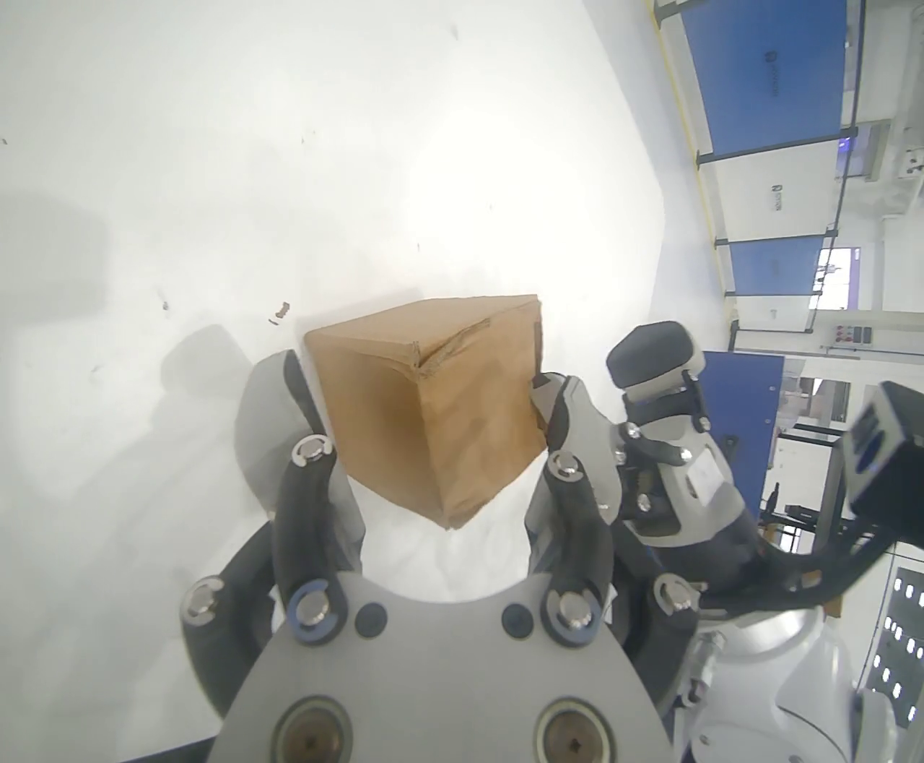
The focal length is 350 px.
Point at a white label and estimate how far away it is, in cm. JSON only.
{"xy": [704, 475], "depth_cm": 17.8}
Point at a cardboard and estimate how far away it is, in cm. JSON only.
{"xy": [424, 388], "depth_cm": 11.6}
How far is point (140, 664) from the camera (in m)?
0.130
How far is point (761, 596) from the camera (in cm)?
15.9
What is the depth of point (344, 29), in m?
0.157
